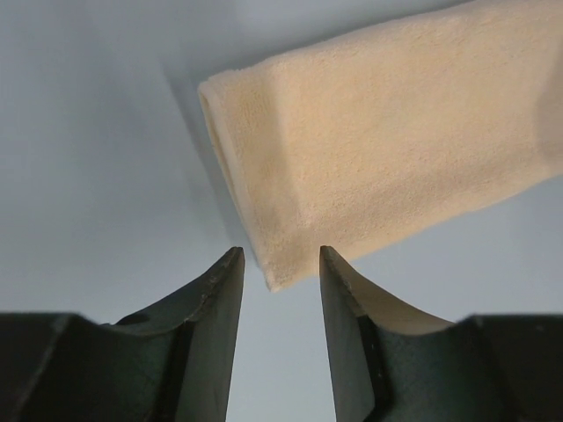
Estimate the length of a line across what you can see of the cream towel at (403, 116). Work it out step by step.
Real size ~ 11.1 cm
Endpoints: (371, 27), (441, 219)
Size in the image = sqrt((441 - 371)**2 + (219 - 27)**2) = 204 px
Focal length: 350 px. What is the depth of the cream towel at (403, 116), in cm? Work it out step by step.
Distance = focal length * real size / size in the image = 350 * 11.1 / 204 = 19.0 cm
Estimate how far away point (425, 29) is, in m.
0.163
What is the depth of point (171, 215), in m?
0.176
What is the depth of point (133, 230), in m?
0.173
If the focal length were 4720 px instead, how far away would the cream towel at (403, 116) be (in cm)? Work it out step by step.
Distance = focal length * real size / size in the image = 4720 * 11.1 / 204 = 256.8 cm
